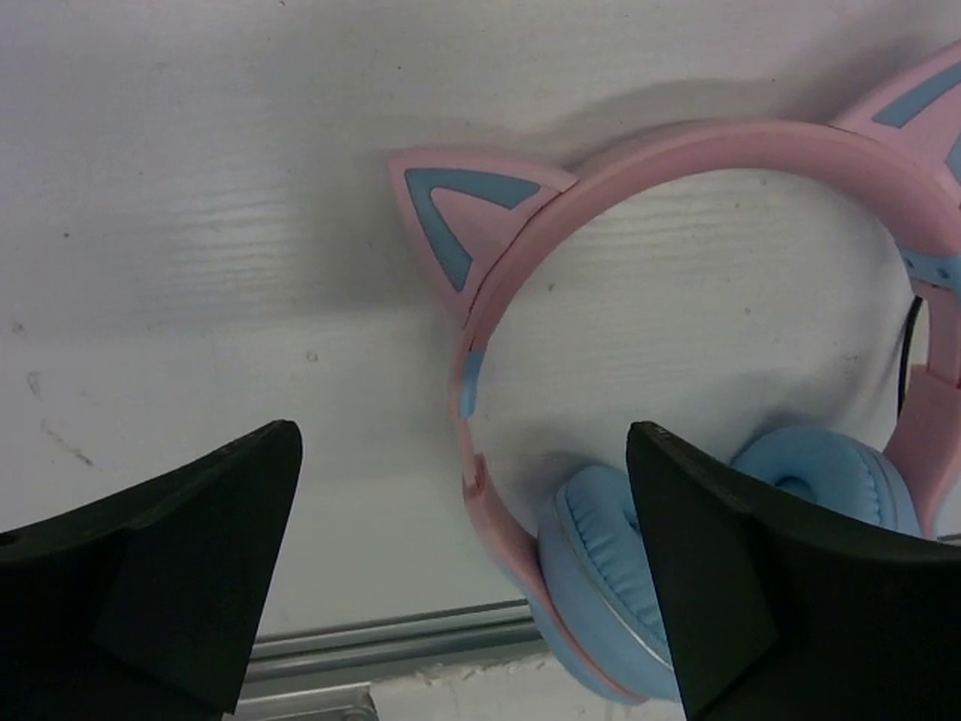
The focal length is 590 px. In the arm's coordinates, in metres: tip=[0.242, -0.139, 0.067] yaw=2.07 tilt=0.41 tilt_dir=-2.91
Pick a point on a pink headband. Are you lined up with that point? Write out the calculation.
Pink headband: pixel (502, 211)
Spot straight below the gripper: (452, 363)
Offset right in the picture ≈ 0.016 m
Offset up in the picture ≈ 0.046 m
Picture right, in the arm's axes = (cos(yaw), sin(yaw)) = (cos(2.07), sin(2.07)) = (-0.479, 0.878)
Picture up, in the arm's axes = (-sin(yaw), cos(yaw)) = (-0.878, -0.479)
Move = offset right × picture right + offset up × picture up = 0.016 × (-0.479, 0.878) + 0.046 × (-0.878, -0.479) = (-0.048, -0.008) m
New position = tip + move = (0.242, -0.139) + (-0.048, -0.008) = (0.194, -0.147) m
Length of the move = √((-0.048)² + (-0.008)²) = 0.049 m
Lined up (within 0.02 m)? 0.049 ≥ 0.02, so no
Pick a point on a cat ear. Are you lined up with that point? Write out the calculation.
Cat ear: pixel (466, 202)
Spot straight below the gripper: (452, 363)
Offset right in the picture ≈ 0.006 m
Offset up in the picture ≈ 0.048 m
Picture right, in the arm's axes = (cos(yaw), sin(yaw)) = (cos(2.07), sin(2.07)) = (-0.479, 0.878)
Picture up, in the arm's axes = (-sin(yaw), cos(yaw)) = (-0.878, -0.479)
Move = offset right × picture right + offset up × picture up = 0.006 × (-0.479, 0.878) + 0.048 × (-0.878, -0.479) = (-0.045, -0.018) m
New position = tip + move = (0.242, -0.139) + (-0.045, -0.018) = (0.197, -0.157) m
Length of the move = √((-0.045)² + (-0.018)²) = 0.048 m
Lined up (within 0.02 m)? 0.048 ≥ 0.02, so no
